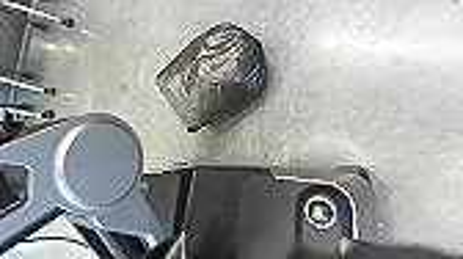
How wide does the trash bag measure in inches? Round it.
13 inches
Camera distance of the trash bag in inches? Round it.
28 inches
